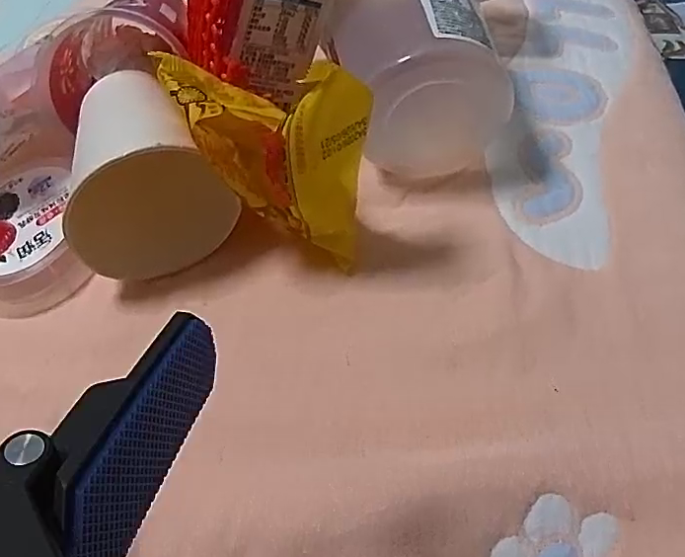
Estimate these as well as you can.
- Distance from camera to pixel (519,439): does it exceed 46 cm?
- No.
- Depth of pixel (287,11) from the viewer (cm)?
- 25.8 cm.
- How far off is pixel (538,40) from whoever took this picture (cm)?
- 34.7 cm.
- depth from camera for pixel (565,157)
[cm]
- 28.2 cm.
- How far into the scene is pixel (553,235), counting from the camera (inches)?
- 10.0 in.
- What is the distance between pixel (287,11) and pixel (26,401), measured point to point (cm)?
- 20.8 cm.
